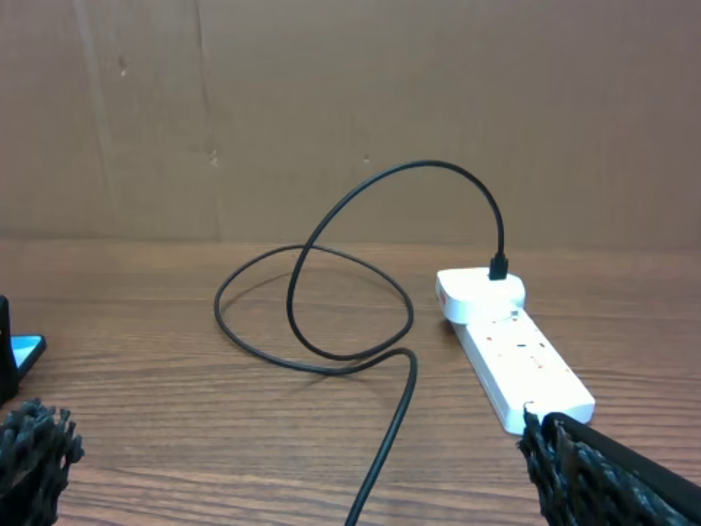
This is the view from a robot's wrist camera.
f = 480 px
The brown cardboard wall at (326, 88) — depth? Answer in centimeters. about 54.8 cm
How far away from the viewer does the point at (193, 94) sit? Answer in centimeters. about 55.0 cm
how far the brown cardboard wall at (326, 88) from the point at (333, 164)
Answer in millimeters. about 90 mm
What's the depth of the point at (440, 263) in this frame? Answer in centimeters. about 57.9 cm
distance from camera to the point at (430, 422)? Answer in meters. about 0.347 m
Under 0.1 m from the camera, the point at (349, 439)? nope
